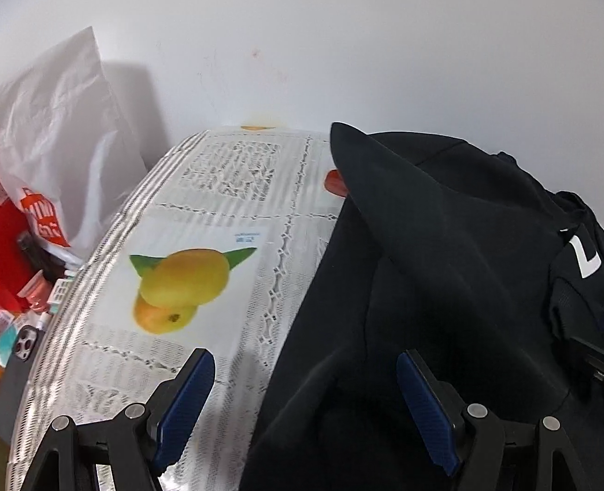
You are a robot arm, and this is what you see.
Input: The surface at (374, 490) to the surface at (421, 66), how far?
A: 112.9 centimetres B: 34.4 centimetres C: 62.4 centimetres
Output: B: 34.4 centimetres
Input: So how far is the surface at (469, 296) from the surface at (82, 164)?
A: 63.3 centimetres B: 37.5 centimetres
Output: B: 37.5 centimetres
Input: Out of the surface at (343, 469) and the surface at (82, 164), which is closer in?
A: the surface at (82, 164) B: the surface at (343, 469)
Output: B: the surface at (343, 469)
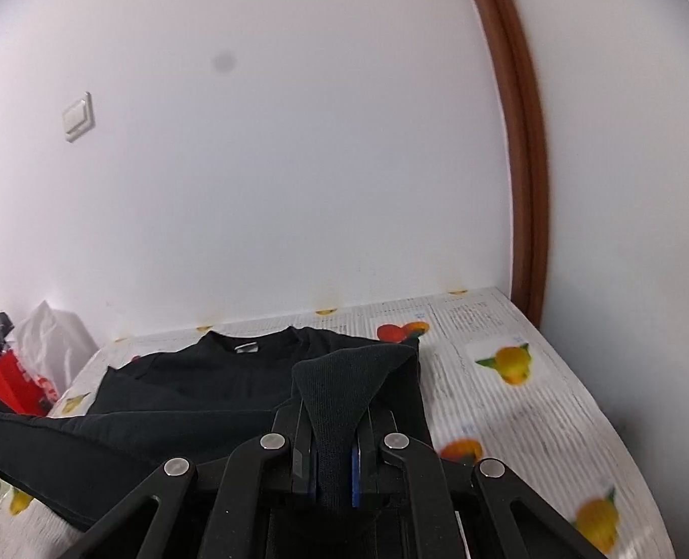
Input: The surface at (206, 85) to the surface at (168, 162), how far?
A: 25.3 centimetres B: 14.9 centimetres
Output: B: 14.9 centimetres
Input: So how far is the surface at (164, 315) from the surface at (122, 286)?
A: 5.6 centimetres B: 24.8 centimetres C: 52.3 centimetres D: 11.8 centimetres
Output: D: 11.8 centimetres
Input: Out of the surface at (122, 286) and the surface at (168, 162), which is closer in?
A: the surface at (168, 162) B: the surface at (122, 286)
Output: A: the surface at (168, 162)
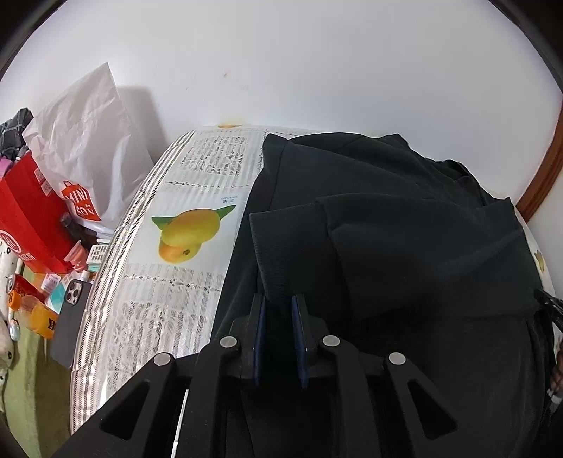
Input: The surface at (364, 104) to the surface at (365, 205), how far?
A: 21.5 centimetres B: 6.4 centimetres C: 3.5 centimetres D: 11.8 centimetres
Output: A: 21.5 centimetres
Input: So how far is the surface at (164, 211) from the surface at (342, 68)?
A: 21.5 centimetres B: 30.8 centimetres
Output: B: 30.8 centimetres
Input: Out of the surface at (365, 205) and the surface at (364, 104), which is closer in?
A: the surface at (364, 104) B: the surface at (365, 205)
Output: B: the surface at (365, 205)
